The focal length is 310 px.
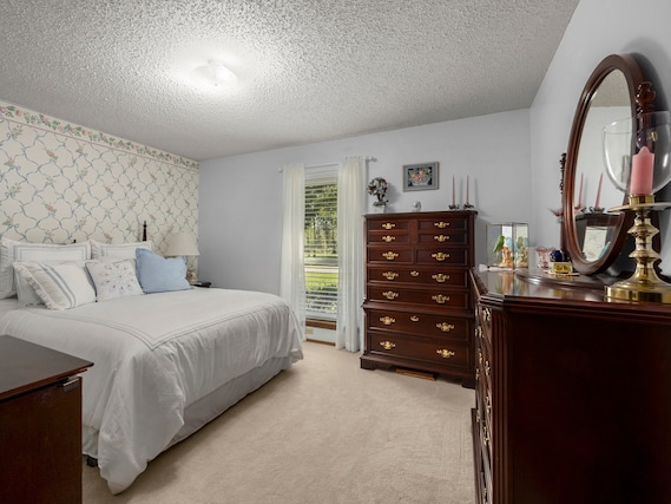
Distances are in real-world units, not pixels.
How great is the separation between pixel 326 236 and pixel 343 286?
67 centimetres

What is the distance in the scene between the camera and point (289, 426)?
205cm

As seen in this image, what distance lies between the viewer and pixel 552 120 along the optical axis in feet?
7.23

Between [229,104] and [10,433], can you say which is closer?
[10,433]

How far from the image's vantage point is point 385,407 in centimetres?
233

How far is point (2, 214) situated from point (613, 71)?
13.9ft

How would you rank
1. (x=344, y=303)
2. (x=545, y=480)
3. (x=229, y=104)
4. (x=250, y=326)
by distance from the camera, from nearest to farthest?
(x=545, y=480), (x=250, y=326), (x=229, y=104), (x=344, y=303)

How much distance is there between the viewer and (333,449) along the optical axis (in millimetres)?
1848

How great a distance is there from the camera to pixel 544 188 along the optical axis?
2496mm

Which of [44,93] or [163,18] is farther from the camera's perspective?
[44,93]

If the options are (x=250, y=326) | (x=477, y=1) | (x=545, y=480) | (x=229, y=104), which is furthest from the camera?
(x=229, y=104)

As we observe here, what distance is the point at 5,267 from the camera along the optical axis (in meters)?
2.43

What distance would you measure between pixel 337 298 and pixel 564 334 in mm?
3003

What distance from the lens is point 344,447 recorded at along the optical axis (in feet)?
6.11

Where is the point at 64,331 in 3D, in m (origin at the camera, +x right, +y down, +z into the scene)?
(-1.58, 0.46, 1.74)

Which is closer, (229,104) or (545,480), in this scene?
(545,480)

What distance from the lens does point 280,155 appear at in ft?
13.4

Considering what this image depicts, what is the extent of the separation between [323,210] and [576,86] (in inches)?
103

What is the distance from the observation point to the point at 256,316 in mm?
2441

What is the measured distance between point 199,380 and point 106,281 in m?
1.50

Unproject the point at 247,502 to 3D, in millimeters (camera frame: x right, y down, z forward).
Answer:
(-420, 1172, 1445)

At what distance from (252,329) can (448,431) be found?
4.94ft

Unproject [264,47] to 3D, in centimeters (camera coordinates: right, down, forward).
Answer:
(-46, -130, 197)
